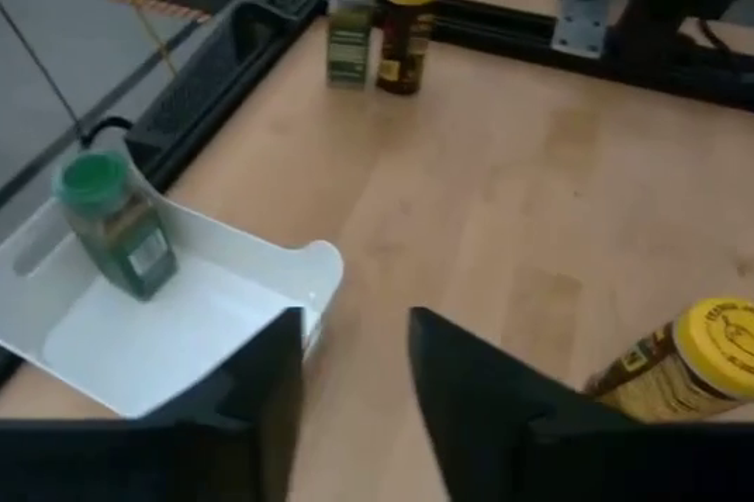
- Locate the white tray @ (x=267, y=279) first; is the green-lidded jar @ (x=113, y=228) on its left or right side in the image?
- Left
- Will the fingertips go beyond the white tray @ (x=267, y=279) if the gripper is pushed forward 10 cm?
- No
